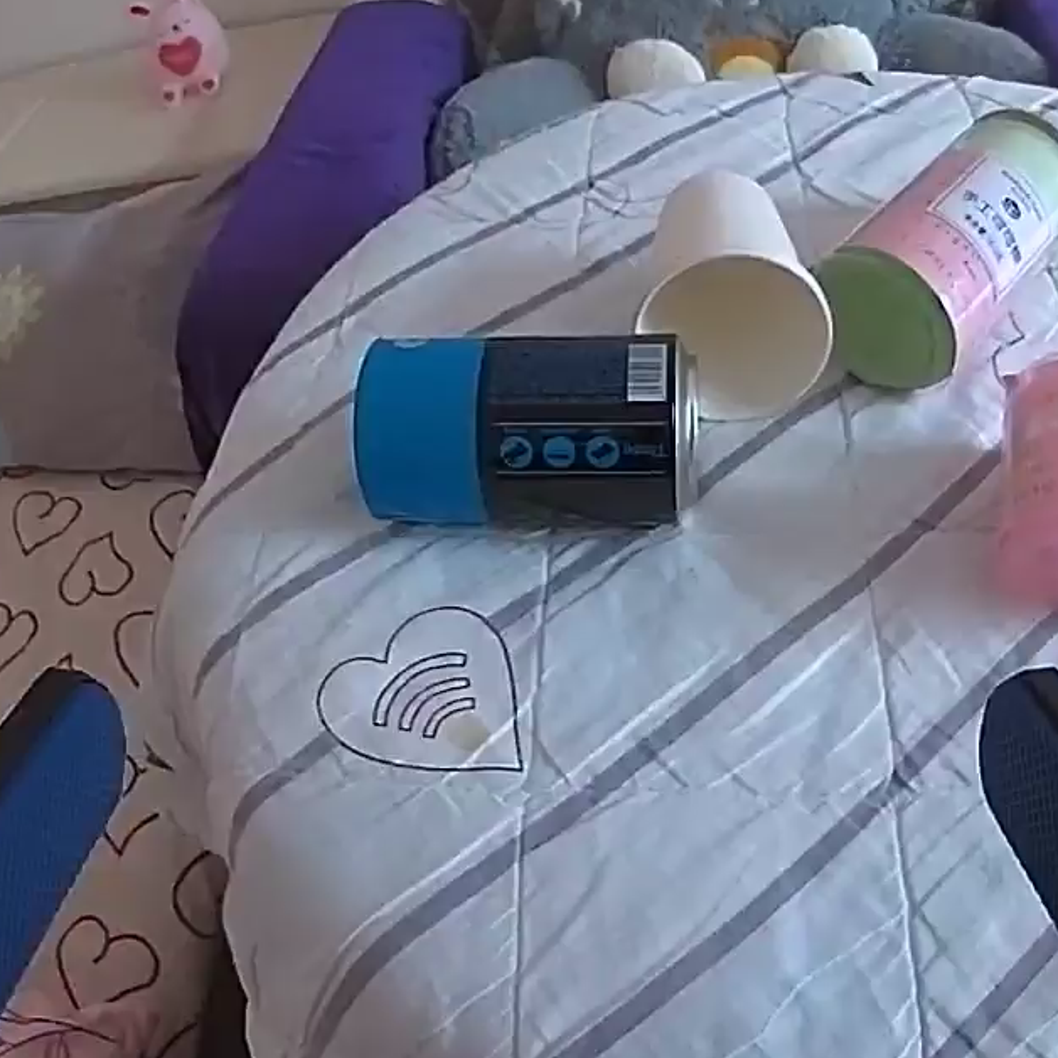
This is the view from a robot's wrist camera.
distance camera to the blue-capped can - 34.0 centimetres
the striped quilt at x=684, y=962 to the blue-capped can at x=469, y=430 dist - 18.0 centimetres
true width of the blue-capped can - 6.3 centimetres
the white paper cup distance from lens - 37.3 centimetres
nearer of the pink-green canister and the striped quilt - the striped quilt
